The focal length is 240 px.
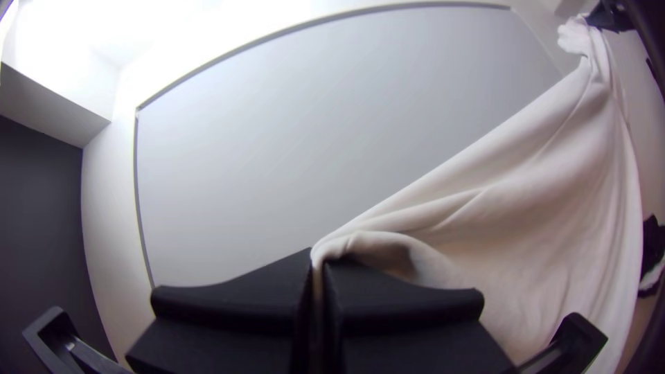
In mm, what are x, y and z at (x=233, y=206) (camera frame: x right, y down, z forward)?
(-233, 41, 653)

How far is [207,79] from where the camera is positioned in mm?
758

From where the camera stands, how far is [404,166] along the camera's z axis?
0.591 metres

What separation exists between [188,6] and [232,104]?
29.30 inches

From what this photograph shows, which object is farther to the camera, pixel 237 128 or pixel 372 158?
pixel 237 128

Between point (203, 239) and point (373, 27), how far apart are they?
90.8 centimetres

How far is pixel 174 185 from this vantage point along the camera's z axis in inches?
27.66

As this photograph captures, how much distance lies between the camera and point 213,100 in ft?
2.401

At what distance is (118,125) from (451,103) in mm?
1370

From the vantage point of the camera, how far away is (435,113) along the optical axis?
23.56 inches

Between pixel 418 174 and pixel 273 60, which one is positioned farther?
pixel 273 60

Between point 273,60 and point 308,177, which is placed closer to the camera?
point 308,177

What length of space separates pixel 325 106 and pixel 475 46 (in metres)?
0.634

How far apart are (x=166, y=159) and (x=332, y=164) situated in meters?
0.586

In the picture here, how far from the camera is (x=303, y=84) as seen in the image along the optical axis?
68.2cm

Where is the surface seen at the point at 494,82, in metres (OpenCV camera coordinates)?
(0.608, -0.373, 0.580)

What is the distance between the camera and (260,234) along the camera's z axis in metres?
0.626

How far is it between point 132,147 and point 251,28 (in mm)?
693

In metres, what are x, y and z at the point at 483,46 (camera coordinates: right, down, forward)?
(0.632, -0.550, 0.607)

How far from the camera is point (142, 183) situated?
0.734 m

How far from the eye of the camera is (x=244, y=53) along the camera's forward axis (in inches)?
29.46
